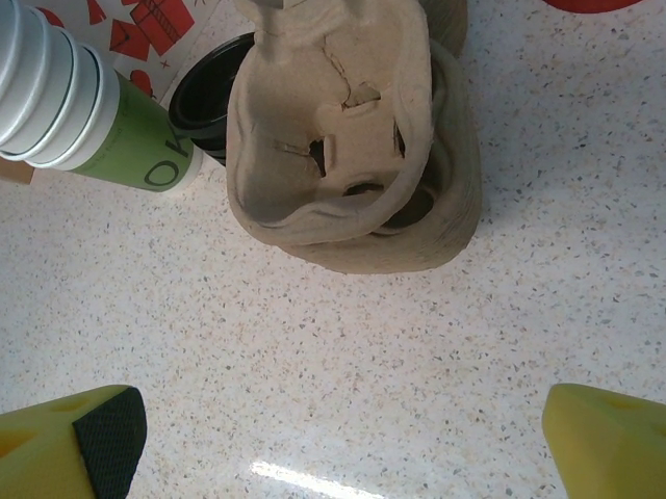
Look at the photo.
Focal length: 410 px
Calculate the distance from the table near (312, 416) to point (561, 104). 25.7 cm
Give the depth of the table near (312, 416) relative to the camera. 27.9 cm
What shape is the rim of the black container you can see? The black container's rim is round.
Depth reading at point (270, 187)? 19.5 cm
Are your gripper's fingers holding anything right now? No, they're empty.
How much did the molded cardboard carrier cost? I can't tell its price from the photo.
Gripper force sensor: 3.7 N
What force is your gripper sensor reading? My gripper force sensor reads 3.7 N.
